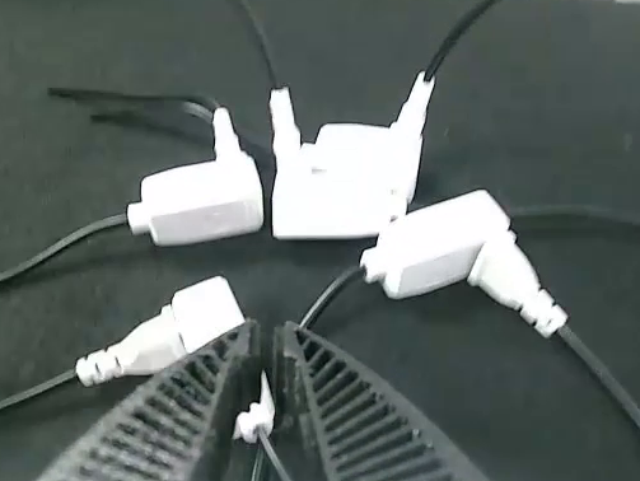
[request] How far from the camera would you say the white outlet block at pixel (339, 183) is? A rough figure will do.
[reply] 0.23 m
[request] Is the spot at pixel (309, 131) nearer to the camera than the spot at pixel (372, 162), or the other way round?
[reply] the spot at pixel (372, 162)
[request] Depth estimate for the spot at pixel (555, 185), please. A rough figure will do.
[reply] 0.26 m
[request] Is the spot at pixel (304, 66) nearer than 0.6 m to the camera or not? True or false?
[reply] true
